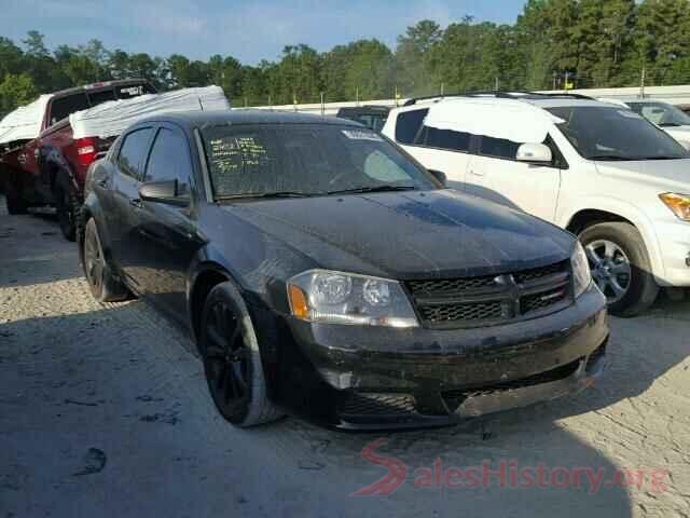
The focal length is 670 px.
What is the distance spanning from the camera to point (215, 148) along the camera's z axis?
3.90 m

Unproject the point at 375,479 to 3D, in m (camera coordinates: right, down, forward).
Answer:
(0.13, 0.95, 2.87)

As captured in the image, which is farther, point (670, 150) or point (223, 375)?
point (670, 150)

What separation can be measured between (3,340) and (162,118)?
1925mm

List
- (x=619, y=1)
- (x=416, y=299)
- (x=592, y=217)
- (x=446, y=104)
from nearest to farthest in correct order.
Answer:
1. (x=416, y=299)
2. (x=592, y=217)
3. (x=446, y=104)
4. (x=619, y=1)

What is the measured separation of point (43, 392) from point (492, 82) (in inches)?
1942

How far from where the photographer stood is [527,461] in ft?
9.80

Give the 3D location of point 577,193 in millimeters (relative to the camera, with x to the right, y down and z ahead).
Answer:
(1900, -533, 5453)

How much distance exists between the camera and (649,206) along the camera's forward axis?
16.1 ft

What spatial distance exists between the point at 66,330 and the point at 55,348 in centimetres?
38

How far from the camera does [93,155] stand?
7.79 meters

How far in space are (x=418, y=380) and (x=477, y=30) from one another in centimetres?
7695

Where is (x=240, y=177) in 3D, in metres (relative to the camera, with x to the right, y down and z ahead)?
(-0.59, -0.46, 3.79)

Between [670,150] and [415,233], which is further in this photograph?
[670,150]

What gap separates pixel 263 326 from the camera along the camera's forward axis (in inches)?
117

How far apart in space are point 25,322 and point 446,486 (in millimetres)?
3733

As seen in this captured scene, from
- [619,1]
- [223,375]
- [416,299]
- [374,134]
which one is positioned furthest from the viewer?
[619,1]

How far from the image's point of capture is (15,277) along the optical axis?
22.0 feet

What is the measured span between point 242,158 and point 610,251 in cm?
302

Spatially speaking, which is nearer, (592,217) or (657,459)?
(657,459)

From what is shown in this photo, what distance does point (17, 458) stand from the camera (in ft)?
10.1

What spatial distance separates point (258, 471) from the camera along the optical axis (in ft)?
9.65

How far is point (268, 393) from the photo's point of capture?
119 inches
